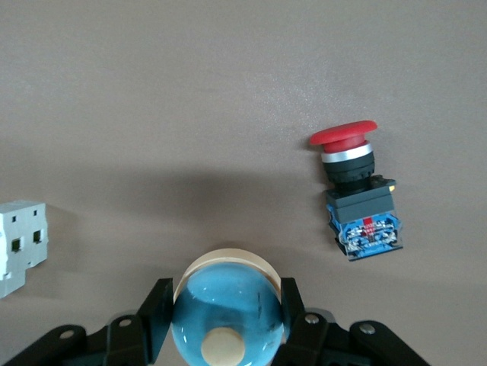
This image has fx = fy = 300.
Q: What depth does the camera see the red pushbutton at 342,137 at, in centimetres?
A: Approximately 16.0 centimetres.
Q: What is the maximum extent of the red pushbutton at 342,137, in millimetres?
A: Approximately 32 millimetres.
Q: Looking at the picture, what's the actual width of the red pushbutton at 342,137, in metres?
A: Approximately 0.014 metres.
